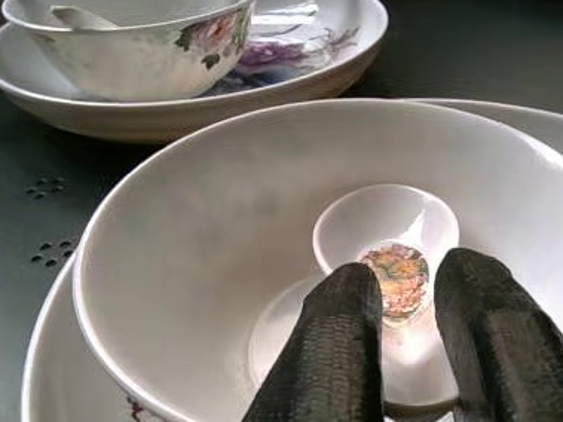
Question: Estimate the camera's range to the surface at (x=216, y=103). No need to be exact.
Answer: 0.26 m or so.

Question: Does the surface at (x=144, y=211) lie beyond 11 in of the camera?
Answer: no

